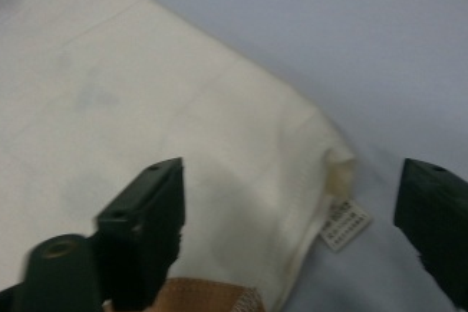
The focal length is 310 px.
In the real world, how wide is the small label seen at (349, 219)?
Looks like 1.1 centimetres.

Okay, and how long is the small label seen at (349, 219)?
I'd put the small label seen at (349, 219) at 1.8 centimetres.

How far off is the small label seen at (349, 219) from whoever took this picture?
Roughly 11.3 centimetres from the viewpoint.

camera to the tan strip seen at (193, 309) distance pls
Depth: 9.7 centimetres.

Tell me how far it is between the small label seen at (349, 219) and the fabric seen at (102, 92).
roughly 12.9 centimetres

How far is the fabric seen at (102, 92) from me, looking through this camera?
Maybe 15.3 centimetres.

